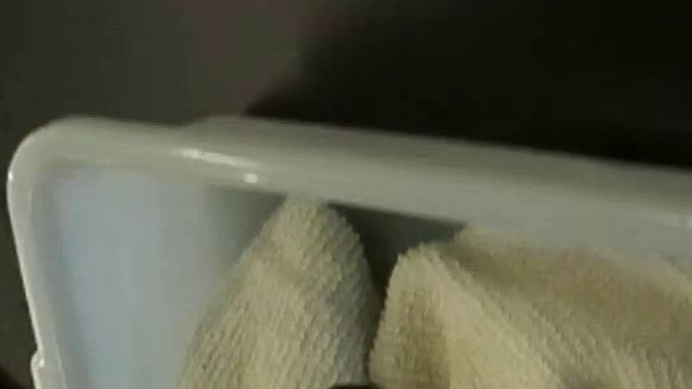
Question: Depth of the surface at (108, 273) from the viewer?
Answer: 371 mm

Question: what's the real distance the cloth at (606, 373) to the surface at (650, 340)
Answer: 18 mm

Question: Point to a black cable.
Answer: There isn't a black cable in this view.

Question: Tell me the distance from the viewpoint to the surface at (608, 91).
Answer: 339 mm

